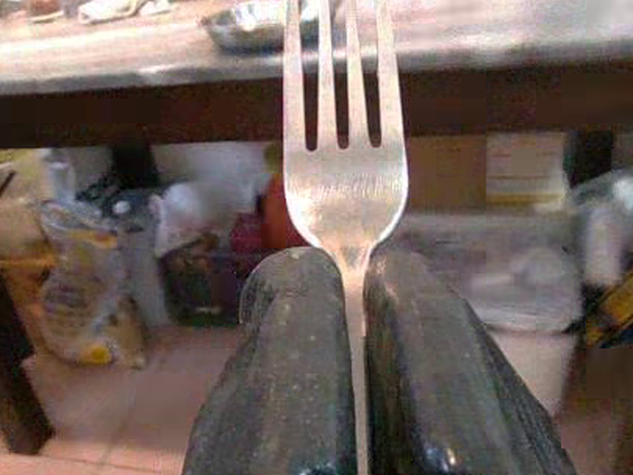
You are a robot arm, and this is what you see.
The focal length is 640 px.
pixel of the fork	x=344, y=163
the spot at x=75, y=246 z distance from camera	118.9 cm
straight-line distance the spot at x=324, y=69 to the spot at x=538, y=233	100.8 cm
